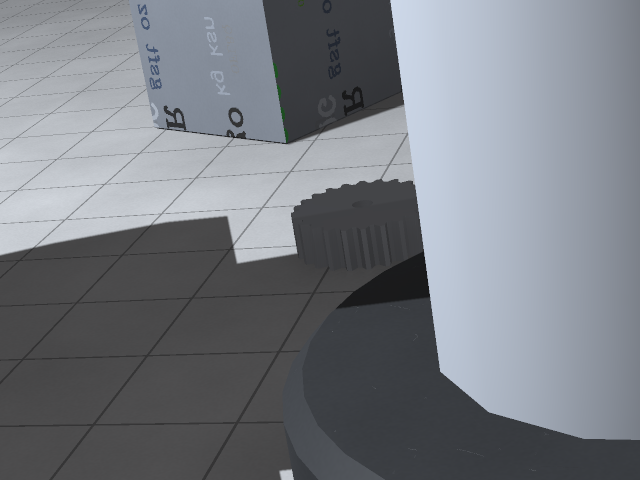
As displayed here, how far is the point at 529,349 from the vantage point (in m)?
0.193

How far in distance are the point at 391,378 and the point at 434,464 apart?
0.095 ft

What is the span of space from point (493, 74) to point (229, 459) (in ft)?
0.401

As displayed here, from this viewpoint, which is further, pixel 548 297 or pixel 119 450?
pixel 119 450

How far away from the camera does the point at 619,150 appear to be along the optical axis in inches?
6.87

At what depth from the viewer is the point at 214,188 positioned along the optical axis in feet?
1.450

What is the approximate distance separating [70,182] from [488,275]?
0.302 metres

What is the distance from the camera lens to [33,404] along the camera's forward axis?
12.26 inches

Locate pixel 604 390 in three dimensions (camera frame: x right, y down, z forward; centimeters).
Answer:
(4.0, 2.1, 18.8)

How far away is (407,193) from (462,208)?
0.181 m

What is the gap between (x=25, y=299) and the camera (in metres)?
0.375

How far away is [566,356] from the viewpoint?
0.620ft

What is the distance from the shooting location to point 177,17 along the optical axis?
49.1cm

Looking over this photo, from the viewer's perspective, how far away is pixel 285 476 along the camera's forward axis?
0.264m

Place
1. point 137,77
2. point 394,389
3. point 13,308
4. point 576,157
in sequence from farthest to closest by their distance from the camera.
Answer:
point 137,77 > point 13,308 > point 394,389 > point 576,157

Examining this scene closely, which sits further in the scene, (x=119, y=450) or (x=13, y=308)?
(x=13, y=308)

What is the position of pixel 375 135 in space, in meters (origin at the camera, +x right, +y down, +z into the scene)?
(0.019, -0.036, 0.470)

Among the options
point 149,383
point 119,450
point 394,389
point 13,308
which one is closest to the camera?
point 394,389

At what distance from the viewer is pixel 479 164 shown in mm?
187

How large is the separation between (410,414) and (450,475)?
0.77 inches

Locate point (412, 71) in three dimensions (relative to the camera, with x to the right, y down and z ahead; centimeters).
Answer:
(1.3, -2.4, 19.7)

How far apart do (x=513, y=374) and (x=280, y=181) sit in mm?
248
